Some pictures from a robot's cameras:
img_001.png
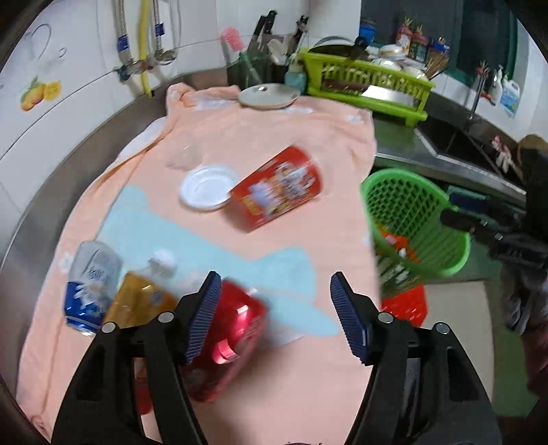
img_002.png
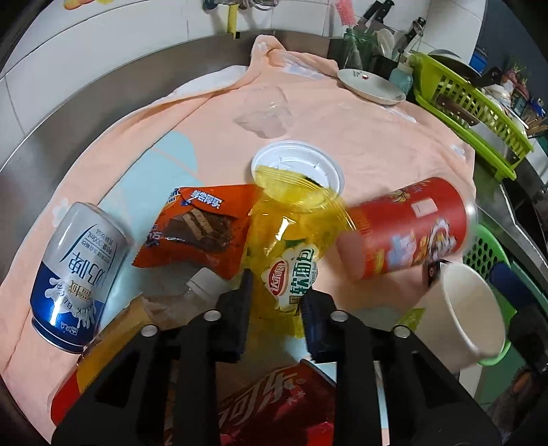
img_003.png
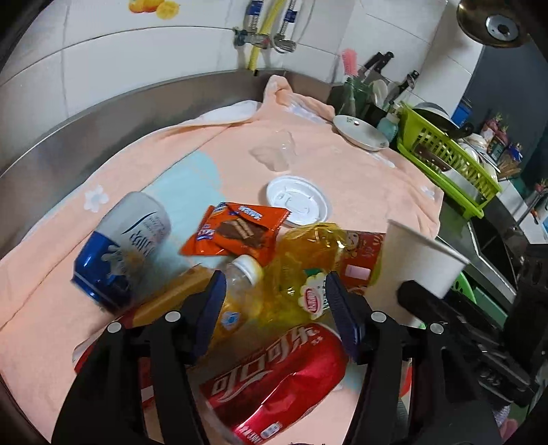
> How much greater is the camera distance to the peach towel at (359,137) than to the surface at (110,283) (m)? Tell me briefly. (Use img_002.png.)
Just about 0.162 m.
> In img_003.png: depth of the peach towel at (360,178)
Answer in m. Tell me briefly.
About 0.408 m from the camera.
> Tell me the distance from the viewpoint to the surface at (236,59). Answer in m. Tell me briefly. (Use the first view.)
0.554 m.
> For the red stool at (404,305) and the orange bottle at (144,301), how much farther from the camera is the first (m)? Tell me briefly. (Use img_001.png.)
I'd say 0.318 m.
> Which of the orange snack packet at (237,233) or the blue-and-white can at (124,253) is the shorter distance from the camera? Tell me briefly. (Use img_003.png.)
Closer: the blue-and-white can
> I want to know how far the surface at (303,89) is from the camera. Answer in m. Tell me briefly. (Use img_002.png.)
Depth: 0.373 m.
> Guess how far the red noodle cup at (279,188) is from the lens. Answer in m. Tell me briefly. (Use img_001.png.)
I'd say 0.241 m.
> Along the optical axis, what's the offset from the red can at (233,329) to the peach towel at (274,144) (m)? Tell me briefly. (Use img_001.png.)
Something like 0.264 m.
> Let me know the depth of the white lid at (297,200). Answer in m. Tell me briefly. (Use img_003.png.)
Roughly 0.307 m from the viewpoint.
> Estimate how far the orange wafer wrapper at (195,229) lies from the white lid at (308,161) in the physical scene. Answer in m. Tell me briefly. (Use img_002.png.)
Approximately 0.150 m.
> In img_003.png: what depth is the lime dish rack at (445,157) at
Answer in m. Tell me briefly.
Close to 0.439 m.
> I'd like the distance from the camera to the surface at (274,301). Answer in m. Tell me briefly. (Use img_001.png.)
Estimated at 0.216 m.
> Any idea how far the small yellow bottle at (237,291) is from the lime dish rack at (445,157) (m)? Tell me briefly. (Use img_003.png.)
It's about 0.634 m.
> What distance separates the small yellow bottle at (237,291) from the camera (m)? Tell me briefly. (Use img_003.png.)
It's 0.154 m away.
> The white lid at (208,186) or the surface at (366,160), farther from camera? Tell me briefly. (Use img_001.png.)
The surface at (366,160) is the more distant one.
